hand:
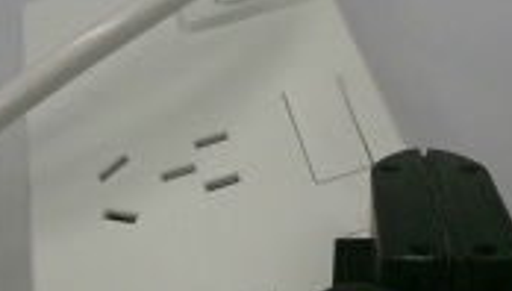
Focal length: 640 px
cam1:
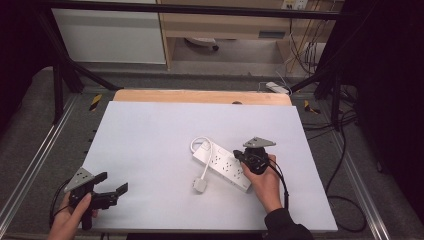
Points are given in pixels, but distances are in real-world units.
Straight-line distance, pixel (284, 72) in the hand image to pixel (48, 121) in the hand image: 6 centimeters.
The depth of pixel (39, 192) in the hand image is 15 centimeters.
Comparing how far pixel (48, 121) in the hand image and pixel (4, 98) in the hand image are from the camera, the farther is pixel (48, 121) in the hand image.
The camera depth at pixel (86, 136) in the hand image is 16 centimeters.
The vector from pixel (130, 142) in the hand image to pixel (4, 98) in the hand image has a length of 3 centimeters.
